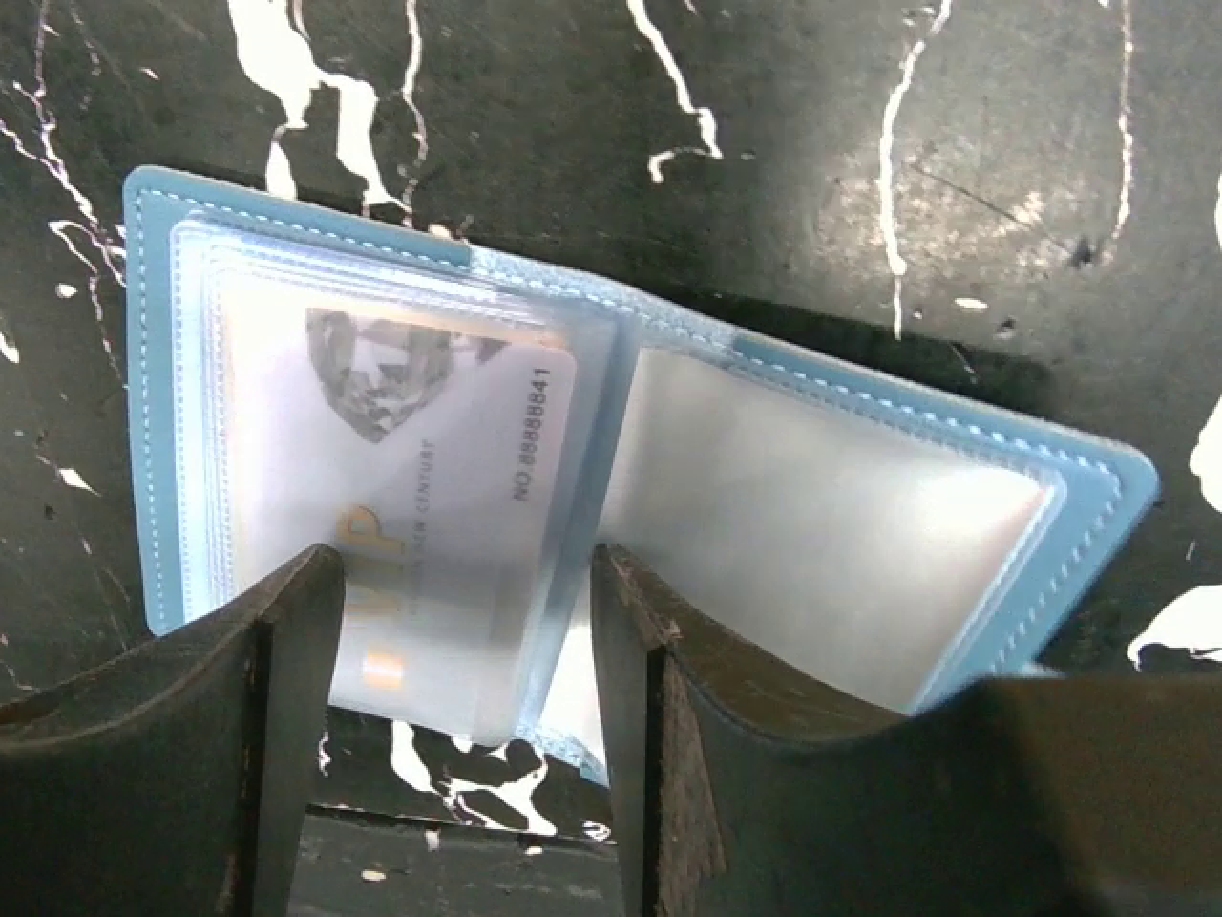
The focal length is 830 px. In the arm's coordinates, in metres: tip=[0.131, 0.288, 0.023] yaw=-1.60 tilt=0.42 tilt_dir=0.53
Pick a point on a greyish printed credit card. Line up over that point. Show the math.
Greyish printed credit card: pixel (394, 402)
Going straight down, the gripper lands at: (462, 564)
Error right in the image ≈ -0.010 m
Error up in the image ≈ 0.033 m
Image right, in the arm's axes = (cos(yaw), sin(yaw)) = (cos(-1.60), sin(-1.60)) = (-0.029, -1.000)
Image up, in the arm's axes = (-sin(yaw), cos(yaw)) = (1.000, -0.029)
Move = error right · image right + error up · image up = -0.010 · (-0.029, -1.000) + 0.033 · (1.000, -0.029) = (0.033, 0.009) m
New position = tip + move = (0.131, 0.288) + (0.033, 0.009) = (0.164, 0.297) m
Length of the move = √(0.033² + 0.009²) = 0.034 m
Lined up before moving (within 0.02 m)? 0.034 ≥ 0.02, so no
